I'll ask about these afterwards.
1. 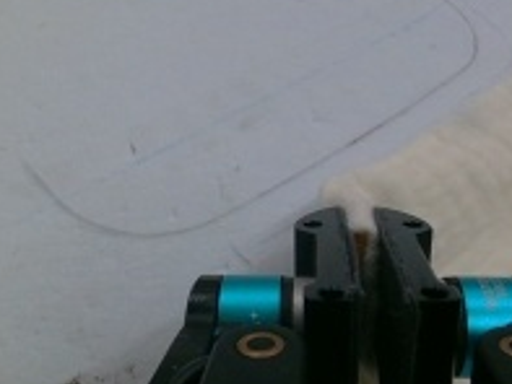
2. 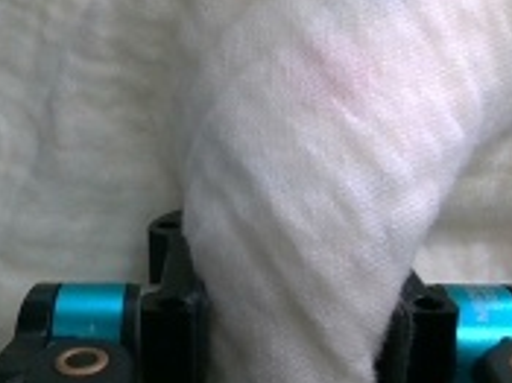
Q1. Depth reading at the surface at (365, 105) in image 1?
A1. I'd say 6.3 inches.

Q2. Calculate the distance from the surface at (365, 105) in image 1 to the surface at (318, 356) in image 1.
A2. I'd say 3.8 inches.

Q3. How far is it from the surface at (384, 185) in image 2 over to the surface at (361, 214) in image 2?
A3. About 0.2 inches, straight-line.

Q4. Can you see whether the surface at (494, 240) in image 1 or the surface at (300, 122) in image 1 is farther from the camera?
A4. The surface at (300, 122) in image 1 lies farther out.

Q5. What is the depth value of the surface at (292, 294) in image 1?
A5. About 3.2 inches from the camera.

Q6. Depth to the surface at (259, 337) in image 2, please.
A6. Around 3.1 inches.

